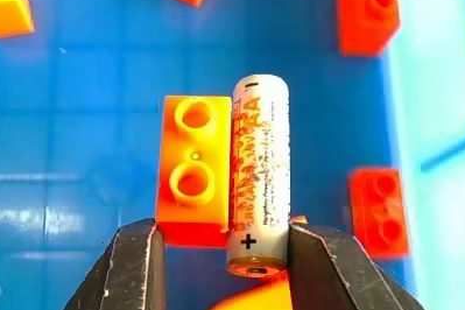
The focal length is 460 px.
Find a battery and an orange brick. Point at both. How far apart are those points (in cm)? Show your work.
Battery: at (260, 132), depth ≈ 10.9 cm
Orange brick: at (195, 134), depth ≈ 10.2 cm
Gap in the image plane ≈ 1.6 cm
Depth gap = 10.9 − 10.2 = 0.7 cm
Distance = √(gap in the image plane² + depth gap²) = √(1.6² + 0.7²) = 1.7 cm
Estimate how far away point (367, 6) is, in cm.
15.4
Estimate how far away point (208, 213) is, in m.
0.099
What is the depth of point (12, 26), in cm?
16.4
